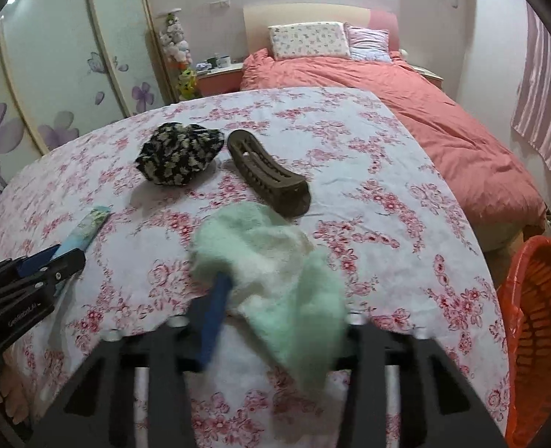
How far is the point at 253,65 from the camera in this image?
54.97 inches

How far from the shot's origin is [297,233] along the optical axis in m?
0.139

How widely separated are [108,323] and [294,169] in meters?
0.190

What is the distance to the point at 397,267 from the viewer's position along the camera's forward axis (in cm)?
12.7

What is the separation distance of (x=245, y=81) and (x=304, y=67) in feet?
1.452

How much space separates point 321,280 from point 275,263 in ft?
0.136

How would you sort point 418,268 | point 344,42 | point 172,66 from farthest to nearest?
point 172,66, point 344,42, point 418,268

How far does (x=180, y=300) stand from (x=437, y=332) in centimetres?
15.6

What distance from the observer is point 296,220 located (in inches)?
6.16

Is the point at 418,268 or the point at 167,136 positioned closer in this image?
the point at 418,268

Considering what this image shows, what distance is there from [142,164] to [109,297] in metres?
0.116

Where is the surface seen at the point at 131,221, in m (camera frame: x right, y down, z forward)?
(-0.124, -0.002, 0.168)

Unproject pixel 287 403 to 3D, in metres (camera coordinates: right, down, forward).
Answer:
(0.007, 0.088, 0.085)

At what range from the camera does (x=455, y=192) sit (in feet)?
1.582

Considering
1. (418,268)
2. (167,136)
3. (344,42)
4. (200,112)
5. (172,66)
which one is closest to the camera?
(418,268)

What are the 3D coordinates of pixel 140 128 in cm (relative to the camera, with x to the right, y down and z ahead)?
(-21.9, -15.6, 29.8)

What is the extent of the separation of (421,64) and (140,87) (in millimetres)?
2782

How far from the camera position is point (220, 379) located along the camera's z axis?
95 millimetres

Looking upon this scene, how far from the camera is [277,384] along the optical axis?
0.304 feet

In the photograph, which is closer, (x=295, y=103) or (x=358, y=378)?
(x=358, y=378)

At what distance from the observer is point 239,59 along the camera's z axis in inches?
66.52

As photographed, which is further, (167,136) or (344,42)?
(344,42)

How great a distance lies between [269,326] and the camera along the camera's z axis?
0.106 metres
